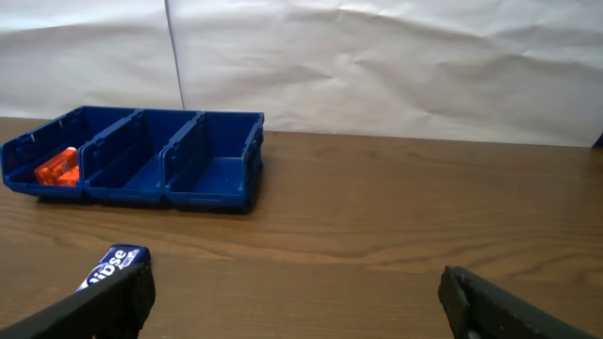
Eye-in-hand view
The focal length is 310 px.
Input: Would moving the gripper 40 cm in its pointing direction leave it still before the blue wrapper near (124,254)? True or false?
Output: false
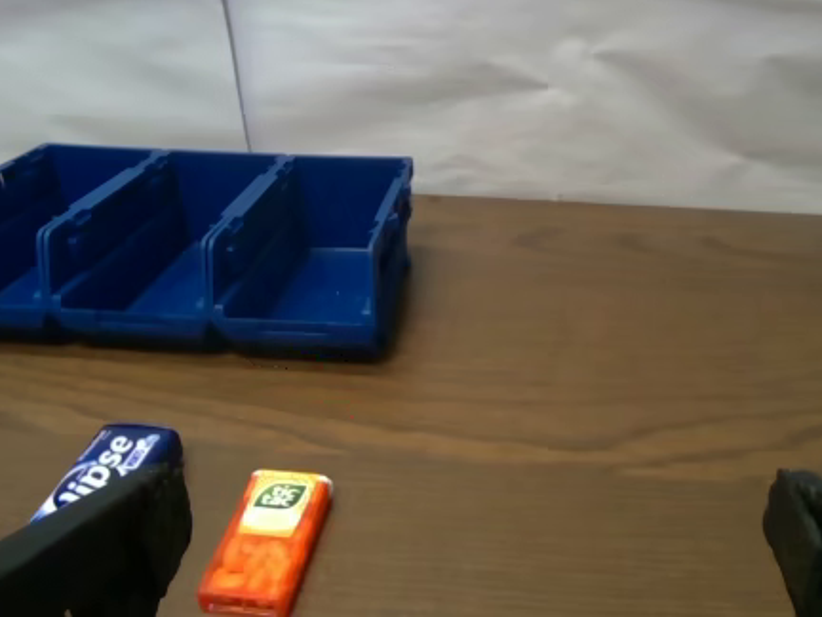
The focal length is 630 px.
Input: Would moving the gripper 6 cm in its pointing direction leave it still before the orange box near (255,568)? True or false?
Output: true
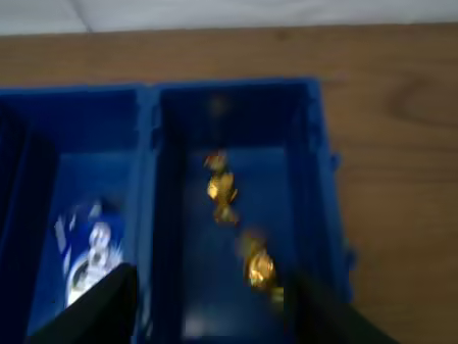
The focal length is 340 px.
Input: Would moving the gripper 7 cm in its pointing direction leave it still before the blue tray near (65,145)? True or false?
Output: true
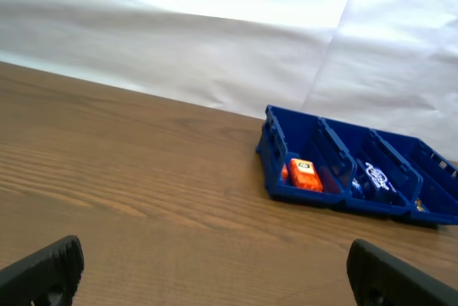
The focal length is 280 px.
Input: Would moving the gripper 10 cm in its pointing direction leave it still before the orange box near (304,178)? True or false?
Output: true
